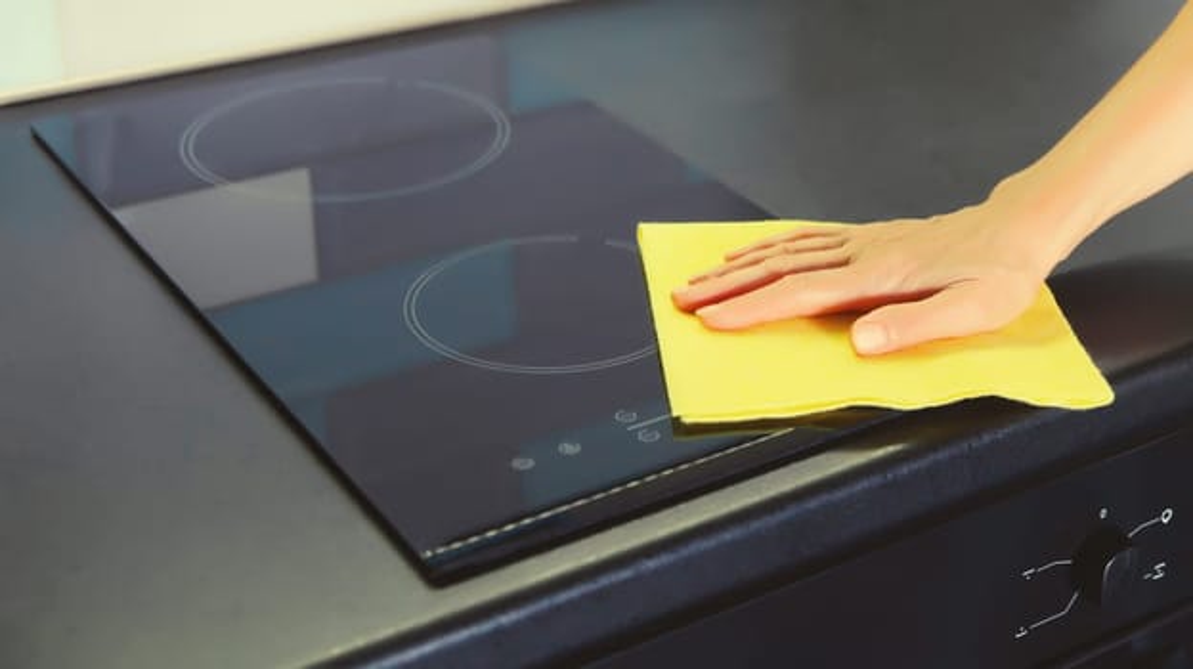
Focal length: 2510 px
Which one is farther, camera-wise: the point at (800, 511) or the point at (427, 257)?
a) the point at (427, 257) b) the point at (800, 511)
Answer:
a)
what is distance of the yellow cloth at (830, 356) to the camera
a) 1.18 m b) 0.64 m c) 0.35 m
Answer:
a)
In this picture, how far from the camera is the induction cooktop at (431, 280)?
a) 1.27 m b) 2.77 m
Answer:
a)
Am I right that the point at (528, 182) is closer to the camera than the point at (1092, 415), or not?
a) No b) Yes
Answer:
a)
Please estimate how far the yellow cloth at (830, 356) lies from the induction cooktop at (431, 280).
a) 0.42 m b) 0.22 m
Answer:
b)
